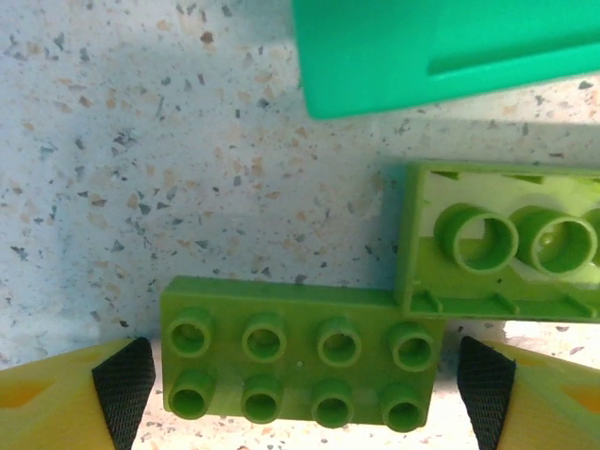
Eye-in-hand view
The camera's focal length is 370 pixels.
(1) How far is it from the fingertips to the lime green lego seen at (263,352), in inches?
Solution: 0.7 inches
